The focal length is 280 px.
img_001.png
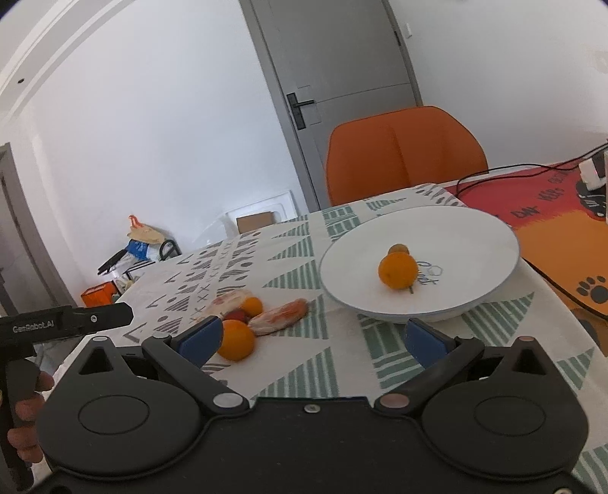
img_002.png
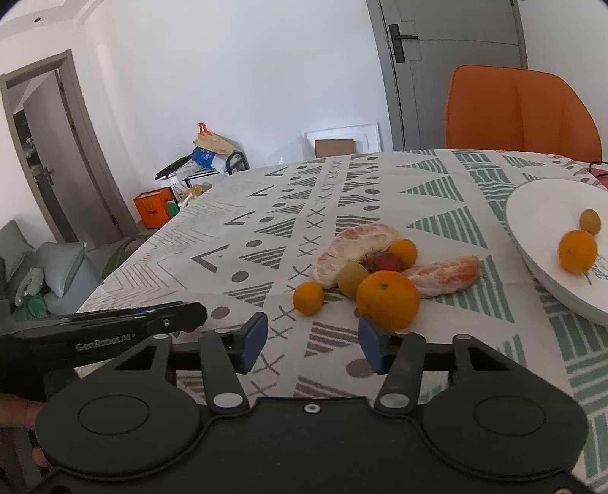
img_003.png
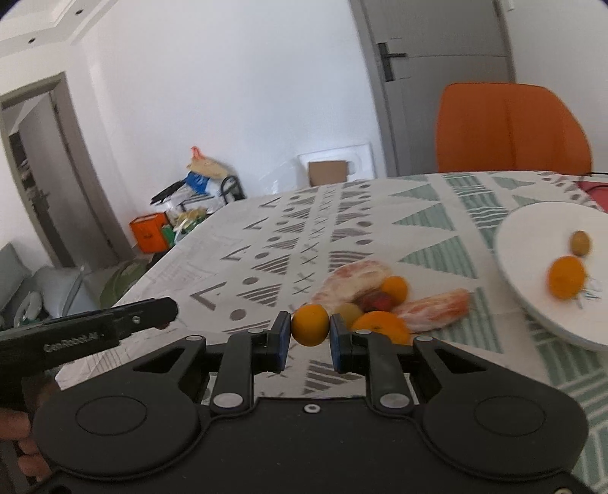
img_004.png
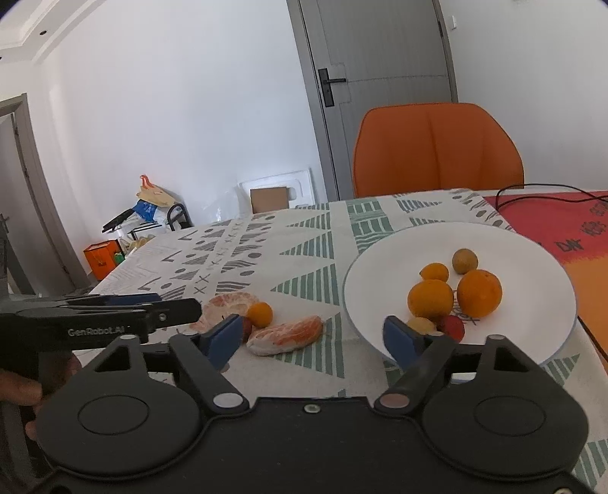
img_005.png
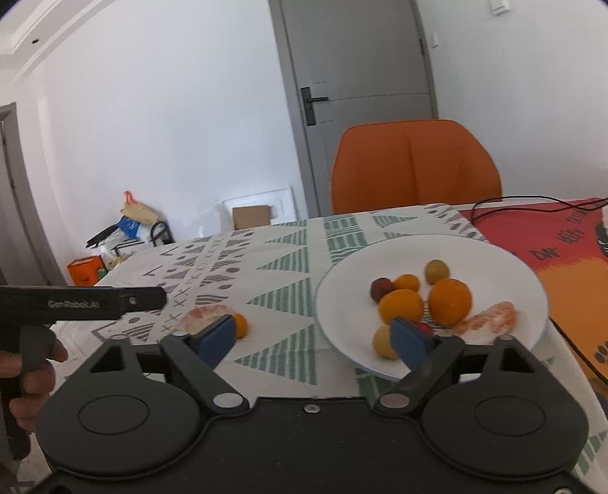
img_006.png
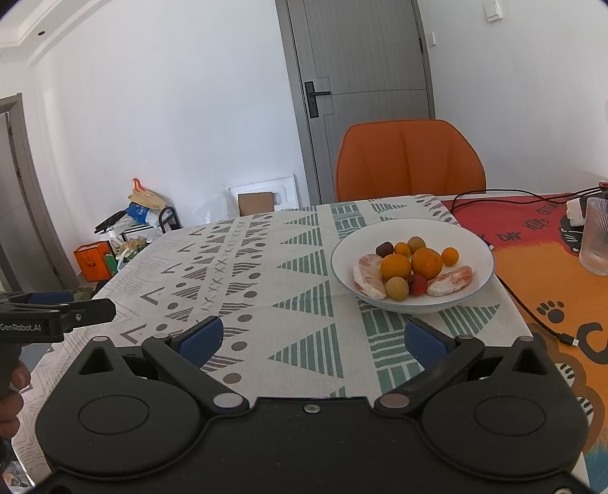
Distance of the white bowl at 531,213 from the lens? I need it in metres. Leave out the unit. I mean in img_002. 0.2
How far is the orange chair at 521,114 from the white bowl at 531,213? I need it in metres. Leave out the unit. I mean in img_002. 0.6
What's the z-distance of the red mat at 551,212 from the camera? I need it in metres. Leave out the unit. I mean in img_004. 0.3
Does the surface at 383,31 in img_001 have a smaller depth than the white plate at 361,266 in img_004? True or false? False.
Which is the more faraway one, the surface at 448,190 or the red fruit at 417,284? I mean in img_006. surface at 448,190
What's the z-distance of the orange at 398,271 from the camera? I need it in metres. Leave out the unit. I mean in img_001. 0.3
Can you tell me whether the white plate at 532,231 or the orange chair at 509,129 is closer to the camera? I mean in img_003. white plate
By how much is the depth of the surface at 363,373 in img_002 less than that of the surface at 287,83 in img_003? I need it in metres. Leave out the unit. 1.3
